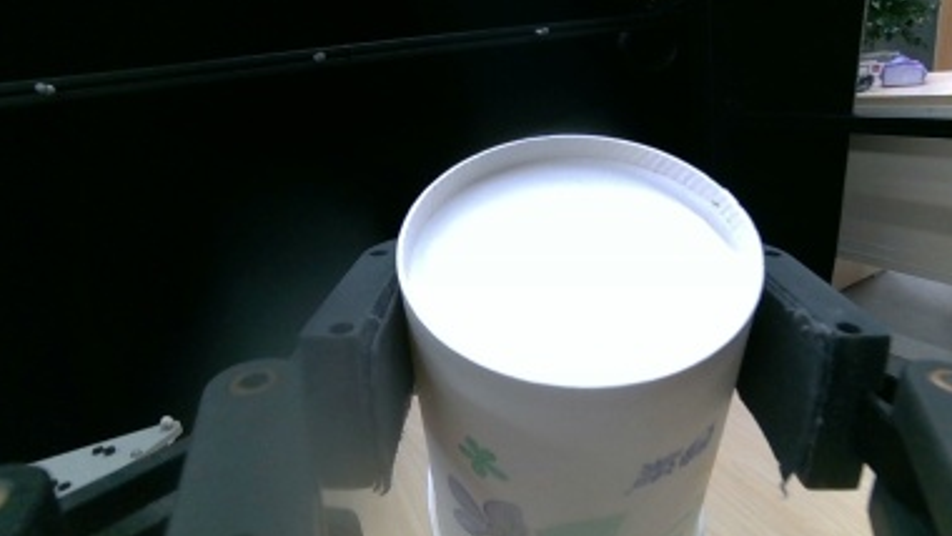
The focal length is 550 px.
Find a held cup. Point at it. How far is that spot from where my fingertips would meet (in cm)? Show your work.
Where the fingertips would meet: pixel (565, 273), depth ≈ 11.2 cm
Held cup: pixel (577, 356), depth ≈ 7.1 cm
Ahead = object depth - fingertip depth = 7.1 - 11.2 = -4.1 cm
Right of the fingertips ≈ -0.2 cm
Down from the fingertips ≈ 0.8 cm
Total distance = sqrt(ahead^2 + right^2 + down^2) = sqrt((-4.1)^2 + (-0.2)^2 + 0.8^2) = 4.2 cm
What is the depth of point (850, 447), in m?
0.074
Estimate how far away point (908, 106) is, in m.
1.211
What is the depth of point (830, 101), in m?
1.195
